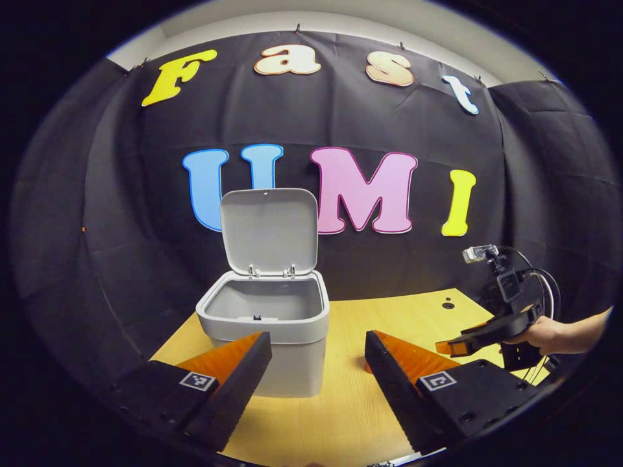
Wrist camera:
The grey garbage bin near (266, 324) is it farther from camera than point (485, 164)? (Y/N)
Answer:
N
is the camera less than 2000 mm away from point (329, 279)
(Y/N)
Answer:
Y
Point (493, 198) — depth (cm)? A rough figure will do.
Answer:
About 64 cm.
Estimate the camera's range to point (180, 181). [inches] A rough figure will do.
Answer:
Roughly 23 in from the viewpoint.
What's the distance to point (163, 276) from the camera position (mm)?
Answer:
699 mm or so.
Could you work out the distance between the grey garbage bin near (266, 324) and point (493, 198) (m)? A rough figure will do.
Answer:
They're about 1.00 m apart.
